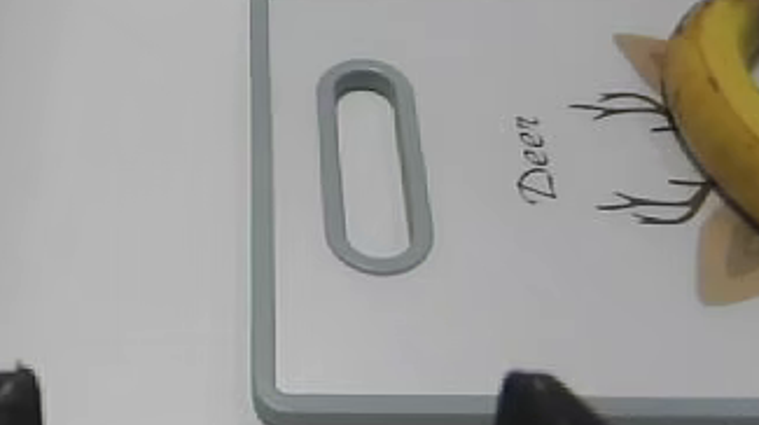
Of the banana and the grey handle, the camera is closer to the banana.
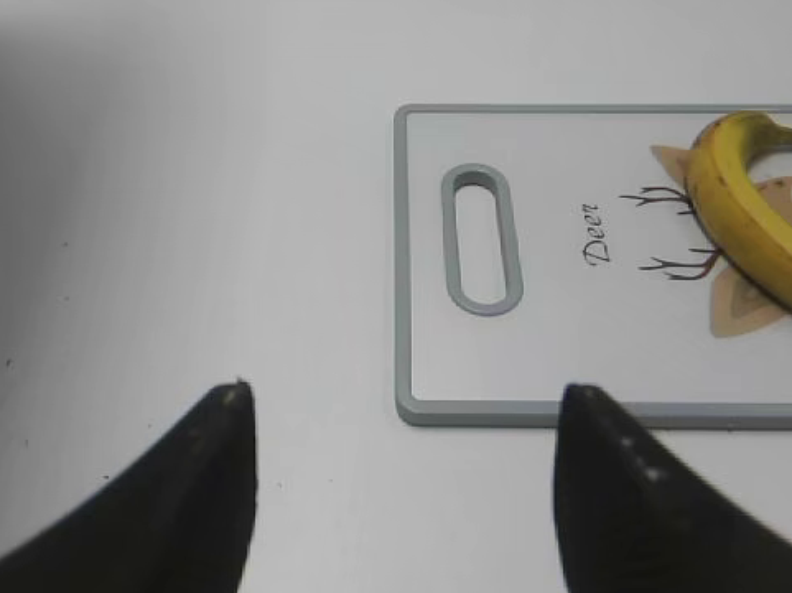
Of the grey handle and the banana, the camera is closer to the banana.
